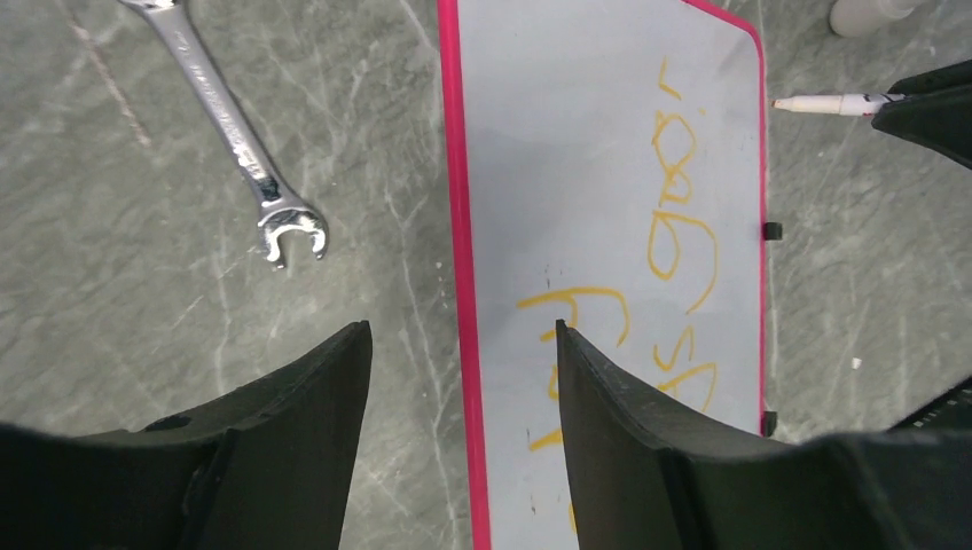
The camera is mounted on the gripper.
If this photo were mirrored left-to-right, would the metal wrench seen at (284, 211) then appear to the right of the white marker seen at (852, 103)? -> yes
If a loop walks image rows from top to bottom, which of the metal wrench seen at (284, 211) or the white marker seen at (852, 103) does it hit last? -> the metal wrench
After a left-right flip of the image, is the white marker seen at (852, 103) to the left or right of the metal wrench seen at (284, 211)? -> left
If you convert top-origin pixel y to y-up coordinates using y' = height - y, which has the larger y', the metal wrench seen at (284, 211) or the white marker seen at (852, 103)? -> the white marker
